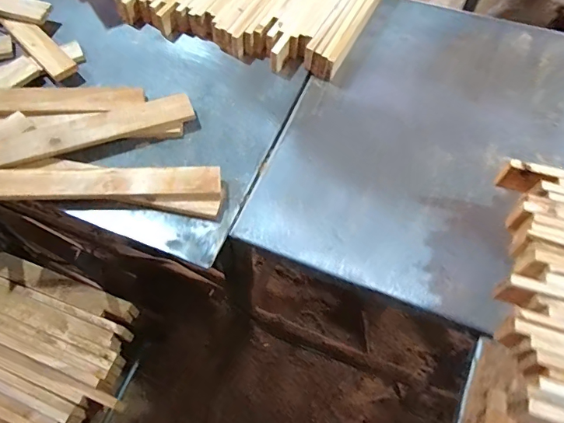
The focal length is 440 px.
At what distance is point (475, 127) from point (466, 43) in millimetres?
306

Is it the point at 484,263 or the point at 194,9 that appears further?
the point at 194,9

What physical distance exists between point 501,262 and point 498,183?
0.152 metres

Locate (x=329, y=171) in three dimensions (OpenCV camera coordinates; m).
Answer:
(0.105, -0.089, 0.985)

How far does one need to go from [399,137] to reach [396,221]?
0.767 ft

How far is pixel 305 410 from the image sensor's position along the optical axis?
1.366 meters

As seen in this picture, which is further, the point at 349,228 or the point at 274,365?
the point at 274,365

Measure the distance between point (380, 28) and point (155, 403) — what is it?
127.6 centimetres

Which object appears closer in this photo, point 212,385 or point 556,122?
point 556,122

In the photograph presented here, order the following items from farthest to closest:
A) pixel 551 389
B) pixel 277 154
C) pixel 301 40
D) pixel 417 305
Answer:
pixel 301 40, pixel 277 154, pixel 417 305, pixel 551 389

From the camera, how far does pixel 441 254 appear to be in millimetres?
892

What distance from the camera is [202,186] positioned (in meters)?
0.901

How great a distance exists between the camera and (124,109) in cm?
98.9

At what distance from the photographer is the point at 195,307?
136.6 centimetres

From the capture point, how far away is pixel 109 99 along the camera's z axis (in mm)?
1019

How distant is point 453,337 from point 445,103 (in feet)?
2.374

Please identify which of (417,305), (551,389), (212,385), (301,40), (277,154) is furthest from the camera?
(212,385)

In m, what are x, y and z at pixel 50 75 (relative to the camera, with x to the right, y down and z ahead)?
(-0.586, -0.347, 1.069)

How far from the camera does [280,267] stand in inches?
59.14

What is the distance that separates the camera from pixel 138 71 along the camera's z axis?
1.096 metres

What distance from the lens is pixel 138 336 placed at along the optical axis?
1307mm

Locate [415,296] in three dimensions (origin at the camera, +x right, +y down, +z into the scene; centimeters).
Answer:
(25.0, 16.1, 84.6)

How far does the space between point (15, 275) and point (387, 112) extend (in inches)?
38.87
